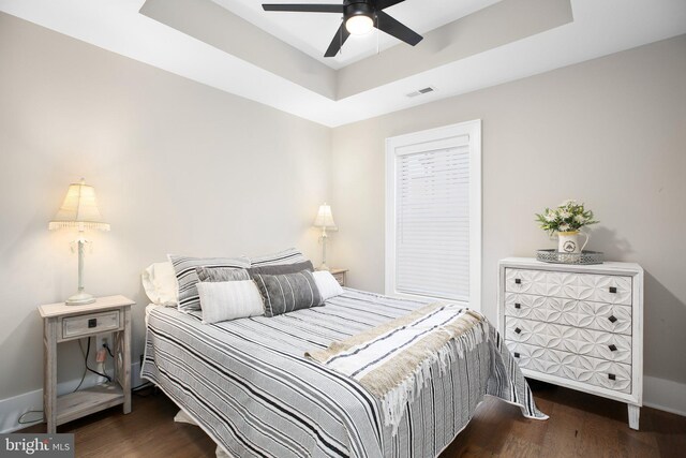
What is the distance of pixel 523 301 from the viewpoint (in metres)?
2.46

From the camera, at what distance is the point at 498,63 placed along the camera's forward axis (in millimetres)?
2631

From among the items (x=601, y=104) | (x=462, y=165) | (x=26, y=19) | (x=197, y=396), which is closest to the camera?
(x=197, y=396)

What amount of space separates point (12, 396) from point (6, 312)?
1.75 feet

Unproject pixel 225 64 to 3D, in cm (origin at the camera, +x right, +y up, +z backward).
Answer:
(-95, 133, -268)

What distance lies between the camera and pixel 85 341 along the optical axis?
237 cm

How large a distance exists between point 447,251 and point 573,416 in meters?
1.62

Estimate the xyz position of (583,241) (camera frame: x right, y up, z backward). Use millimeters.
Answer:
(1897, -101, -2604)

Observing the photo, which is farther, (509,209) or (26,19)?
(509,209)

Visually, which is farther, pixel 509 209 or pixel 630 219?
pixel 509 209

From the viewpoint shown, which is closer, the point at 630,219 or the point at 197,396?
the point at 197,396

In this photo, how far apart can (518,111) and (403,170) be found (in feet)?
4.03

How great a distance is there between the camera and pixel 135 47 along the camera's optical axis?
2436 mm

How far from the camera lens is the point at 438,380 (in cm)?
164

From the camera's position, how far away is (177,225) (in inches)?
112

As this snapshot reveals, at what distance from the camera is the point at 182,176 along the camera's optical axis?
9.46ft

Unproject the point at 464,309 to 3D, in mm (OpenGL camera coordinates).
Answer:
(837, -553, -2271)

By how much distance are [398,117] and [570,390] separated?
297cm

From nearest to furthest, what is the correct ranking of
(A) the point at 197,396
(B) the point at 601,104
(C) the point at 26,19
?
(A) the point at 197,396 < (C) the point at 26,19 < (B) the point at 601,104

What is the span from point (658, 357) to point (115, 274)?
3.99m

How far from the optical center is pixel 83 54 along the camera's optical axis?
2354 millimetres

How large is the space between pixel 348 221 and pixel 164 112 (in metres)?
2.27

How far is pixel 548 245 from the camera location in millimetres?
2764
